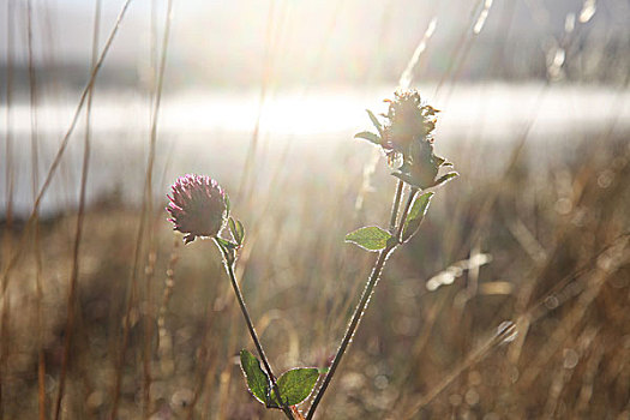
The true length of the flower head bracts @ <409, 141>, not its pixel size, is 3 cm.
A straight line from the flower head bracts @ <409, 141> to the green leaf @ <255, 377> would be 10 cm long.
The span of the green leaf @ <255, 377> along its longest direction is 2 cm.
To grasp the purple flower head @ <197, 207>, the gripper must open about 2 cm.
